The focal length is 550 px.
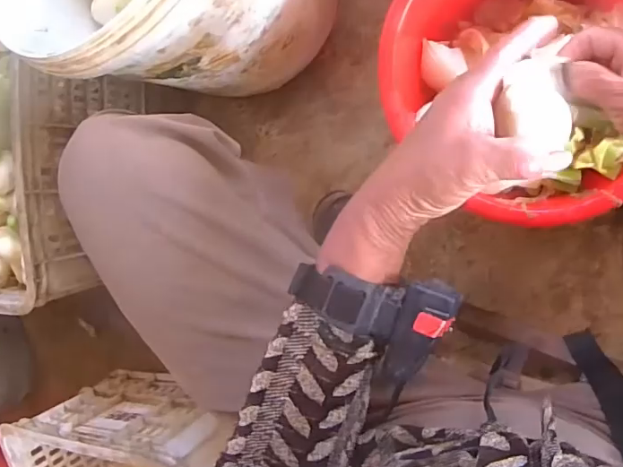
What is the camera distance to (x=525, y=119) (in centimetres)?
29.8

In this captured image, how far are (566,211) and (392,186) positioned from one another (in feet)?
0.70

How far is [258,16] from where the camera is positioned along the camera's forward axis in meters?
0.54

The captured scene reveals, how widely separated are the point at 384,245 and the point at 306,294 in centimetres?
5.8

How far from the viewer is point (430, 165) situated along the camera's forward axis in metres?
0.30

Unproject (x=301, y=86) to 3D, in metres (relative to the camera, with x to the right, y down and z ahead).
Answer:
(-0.019, -0.208, 0.772)

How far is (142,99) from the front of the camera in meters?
0.83

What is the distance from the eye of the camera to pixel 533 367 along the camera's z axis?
0.68 meters

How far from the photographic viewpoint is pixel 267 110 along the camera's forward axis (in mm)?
808

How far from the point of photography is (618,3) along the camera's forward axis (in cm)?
43.4

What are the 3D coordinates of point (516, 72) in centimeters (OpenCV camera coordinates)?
(12.0, -9.7, 30.3)

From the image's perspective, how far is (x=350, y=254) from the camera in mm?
338

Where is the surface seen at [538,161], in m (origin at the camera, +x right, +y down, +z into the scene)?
(0.127, -0.040, 0.288)

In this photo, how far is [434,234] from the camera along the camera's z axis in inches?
28.32
